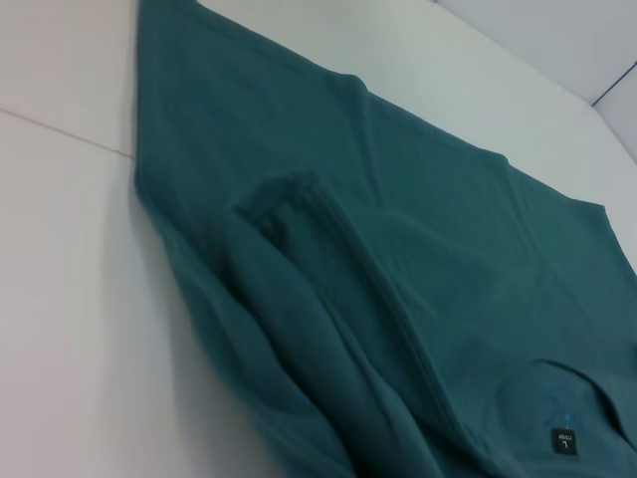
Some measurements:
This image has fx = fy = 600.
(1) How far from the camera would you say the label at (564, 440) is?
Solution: Roughly 36.1 centimeters from the viewpoint.
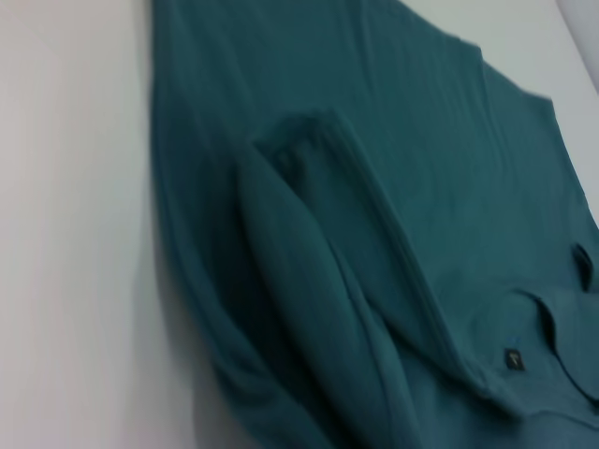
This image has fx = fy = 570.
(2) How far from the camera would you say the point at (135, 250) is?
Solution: Roughly 23.1 centimeters from the viewpoint.
